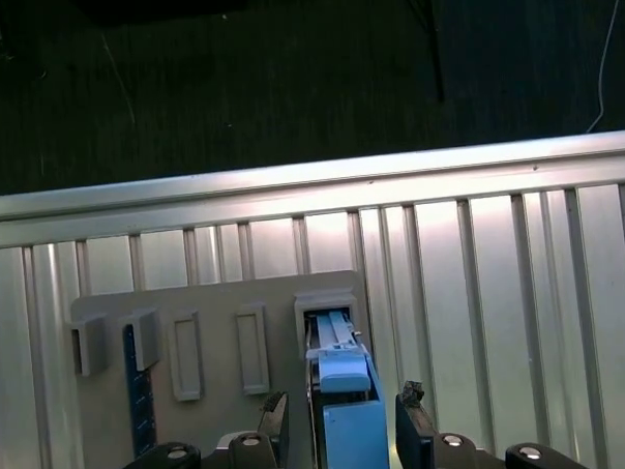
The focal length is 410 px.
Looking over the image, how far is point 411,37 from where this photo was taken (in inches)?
43.27

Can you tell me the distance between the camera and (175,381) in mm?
275

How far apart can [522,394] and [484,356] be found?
39 millimetres

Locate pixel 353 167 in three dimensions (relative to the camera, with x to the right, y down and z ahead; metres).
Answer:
(0.029, -0.048, 0.293)

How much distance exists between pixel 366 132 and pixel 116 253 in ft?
2.928

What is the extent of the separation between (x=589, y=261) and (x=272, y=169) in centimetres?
23.8

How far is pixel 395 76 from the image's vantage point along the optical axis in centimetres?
109.5

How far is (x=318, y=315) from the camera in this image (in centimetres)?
25.5

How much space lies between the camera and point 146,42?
1.097 metres

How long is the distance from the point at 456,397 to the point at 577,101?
114.1 cm

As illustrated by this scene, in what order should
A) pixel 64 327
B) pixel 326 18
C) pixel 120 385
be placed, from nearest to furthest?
pixel 64 327, pixel 120 385, pixel 326 18

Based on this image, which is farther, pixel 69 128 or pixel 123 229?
pixel 69 128

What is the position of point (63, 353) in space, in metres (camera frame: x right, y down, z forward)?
(-0.178, 0.085, 0.291)

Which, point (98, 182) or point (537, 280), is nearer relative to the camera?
point (537, 280)

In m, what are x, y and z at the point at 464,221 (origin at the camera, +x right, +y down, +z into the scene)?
(0.110, -0.010, 0.295)

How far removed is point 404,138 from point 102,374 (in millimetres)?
962

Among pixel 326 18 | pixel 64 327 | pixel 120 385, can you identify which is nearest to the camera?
pixel 64 327

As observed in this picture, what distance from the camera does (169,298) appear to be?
0.285m

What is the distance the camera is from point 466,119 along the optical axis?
109.6 cm

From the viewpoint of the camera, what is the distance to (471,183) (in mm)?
294

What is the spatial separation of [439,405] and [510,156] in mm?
186

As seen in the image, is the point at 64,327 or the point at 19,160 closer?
the point at 64,327

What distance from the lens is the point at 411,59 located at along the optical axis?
43.20 inches
